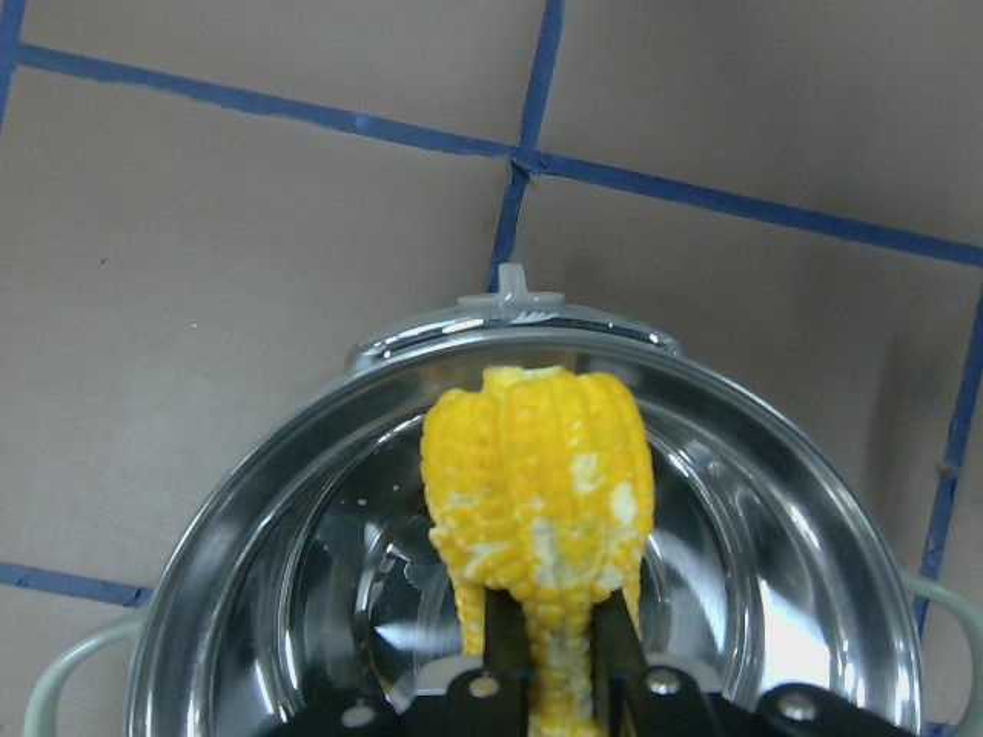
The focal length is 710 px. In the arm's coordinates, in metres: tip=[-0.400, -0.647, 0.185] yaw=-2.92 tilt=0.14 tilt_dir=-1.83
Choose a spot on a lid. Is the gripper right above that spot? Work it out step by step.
Lid: pixel (304, 587)
Where the gripper would land: (550, 626)
Gap right in the image ≈ -0.074 m
Gap up in the image ≈ -0.016 m (as if seen from straight overhead; perspective puts the point's pixel above the landing spot)
Image right, in the arm's axes = (cos(yaw), sin(yaw)) = (cos(-2.92), sin(-2.92)) = (-0.976, -0.220)
Image up, in the arm's axes = (-sin(yaw), cos(yaw)) = (0.220, -0.976)
Move = gap right × image right + gap up × image up = -0.074 × (-0.976, -0.220) + (-0.016) × (0.220, -0.976) = (0.069, 0.032) m
Goal = tip + move = (-0.400, -0.647) + (0.069, 0.032) = (-0.331, -0.615) m
Length of the move = √(0.069² + 0.032²) = 0.076 m
Lined up (within 0.02 m)? 0.076 ≥ 0.02, so no
